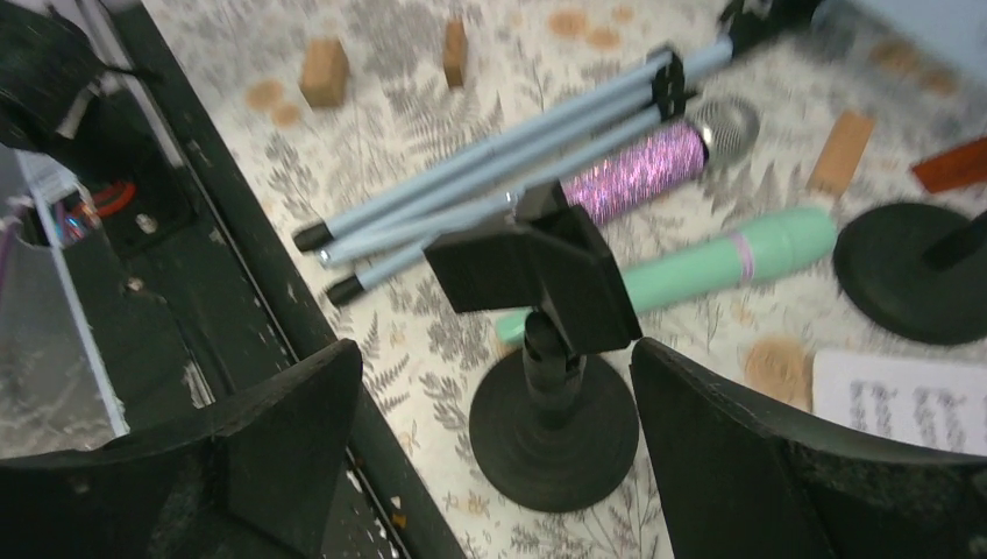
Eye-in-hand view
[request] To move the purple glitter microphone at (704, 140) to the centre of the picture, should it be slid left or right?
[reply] Left.
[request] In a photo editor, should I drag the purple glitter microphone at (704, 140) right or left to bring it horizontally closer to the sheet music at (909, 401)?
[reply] Right.
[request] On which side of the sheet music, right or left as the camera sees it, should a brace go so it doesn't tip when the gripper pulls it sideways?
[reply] Left.
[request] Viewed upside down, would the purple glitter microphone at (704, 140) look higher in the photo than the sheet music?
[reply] No.
